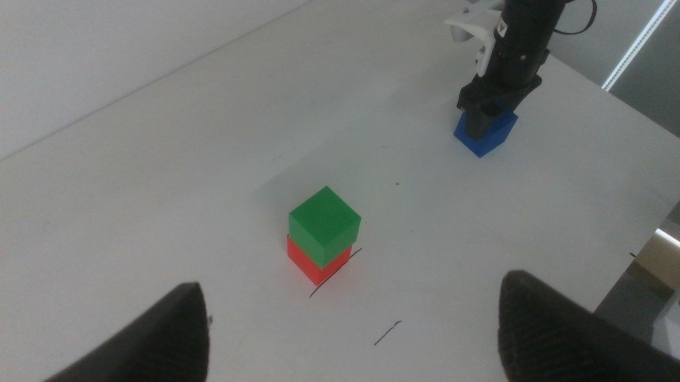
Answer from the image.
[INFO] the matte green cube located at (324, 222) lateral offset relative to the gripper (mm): left by 18
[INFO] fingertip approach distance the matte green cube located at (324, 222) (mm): 306
